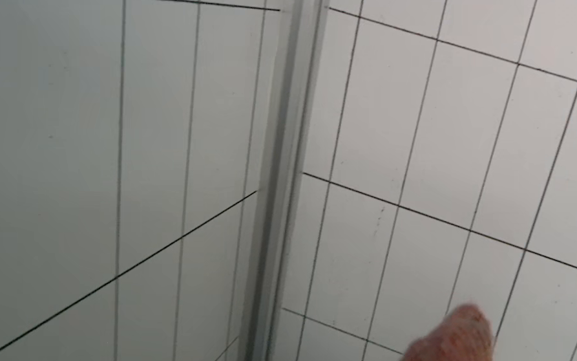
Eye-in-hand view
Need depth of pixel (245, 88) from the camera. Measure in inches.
16.0 inches
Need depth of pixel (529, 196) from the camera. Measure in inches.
14.4 inches
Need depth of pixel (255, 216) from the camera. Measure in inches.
19.2 inches
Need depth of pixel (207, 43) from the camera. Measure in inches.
13.9 inches
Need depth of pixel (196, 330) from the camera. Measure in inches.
18.3 inches
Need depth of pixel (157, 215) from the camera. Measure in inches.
14.6 inches
